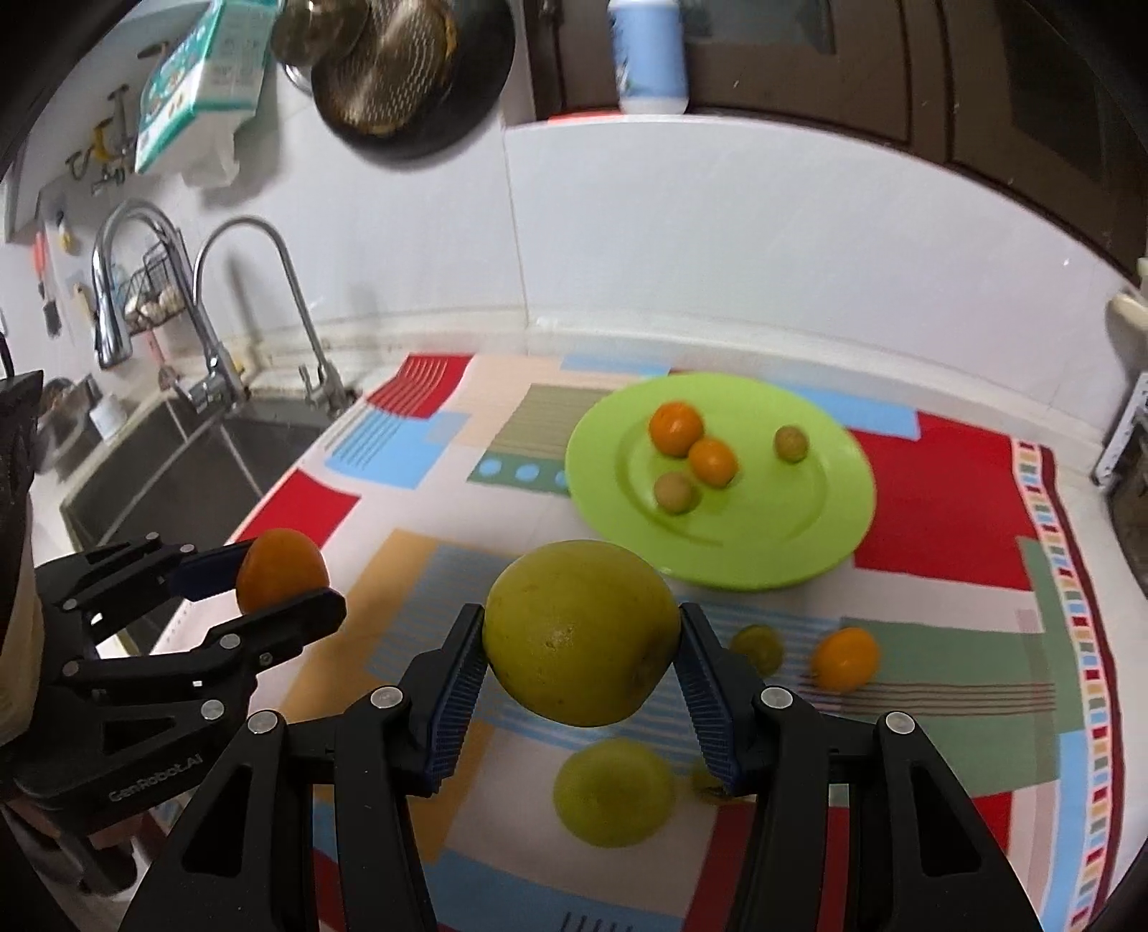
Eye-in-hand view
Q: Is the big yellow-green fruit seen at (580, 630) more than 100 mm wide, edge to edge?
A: No.
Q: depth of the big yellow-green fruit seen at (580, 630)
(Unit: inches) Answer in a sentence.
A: The big yellow-green fruit seen at (580, 630) has a depth from the camera of 3.6 in.
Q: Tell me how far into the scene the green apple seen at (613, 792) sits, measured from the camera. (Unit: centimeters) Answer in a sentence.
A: The depth of the green apple seen at (613, 792) is 13.2 cm.
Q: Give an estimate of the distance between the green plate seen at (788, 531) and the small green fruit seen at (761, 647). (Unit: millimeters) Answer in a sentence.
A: The distance from the green plate seen at (788, 531) to the small green fruit seen at (761, 647) is 94 mm.
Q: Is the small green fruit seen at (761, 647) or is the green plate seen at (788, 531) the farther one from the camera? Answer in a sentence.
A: Of the small green fruit seen at (761, 647) and the green plate seen at (788, 531), the camera is farther from the green plate.
